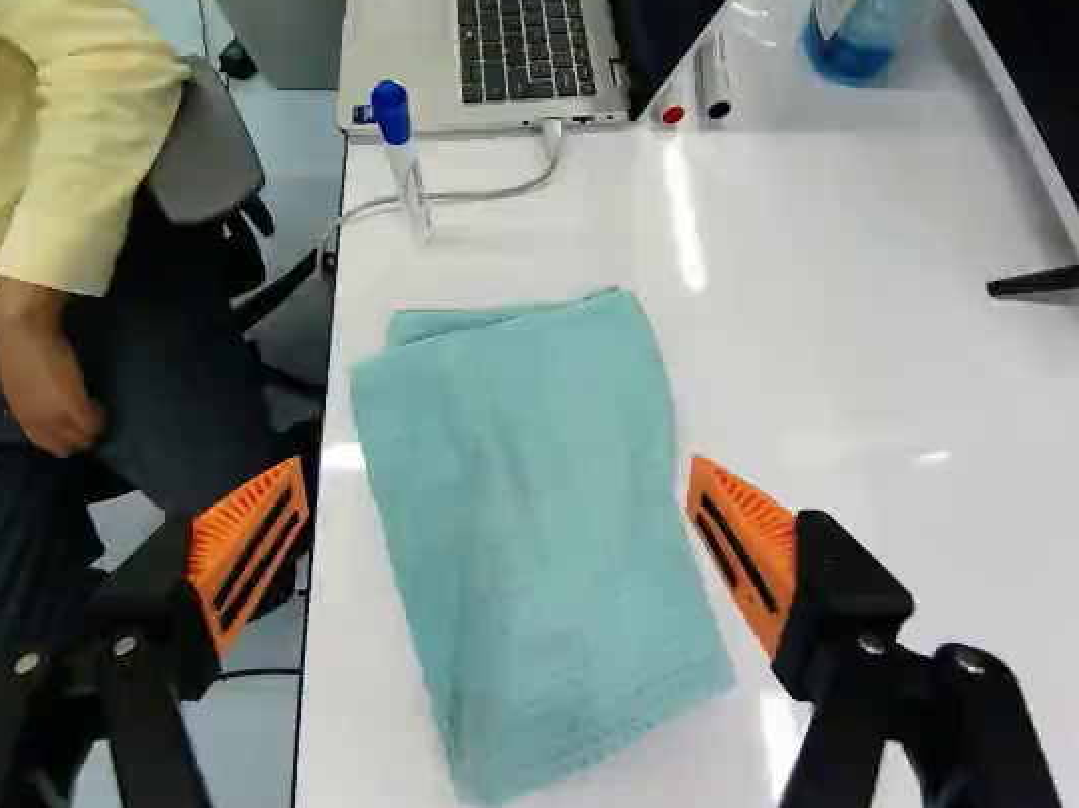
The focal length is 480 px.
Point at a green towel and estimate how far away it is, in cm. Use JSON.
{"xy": [517, 427], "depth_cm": 27.4}
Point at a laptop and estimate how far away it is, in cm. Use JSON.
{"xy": [521, 3], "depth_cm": 39.4}
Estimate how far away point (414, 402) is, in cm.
27.5
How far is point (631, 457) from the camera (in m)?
0.267
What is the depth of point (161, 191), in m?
0.420
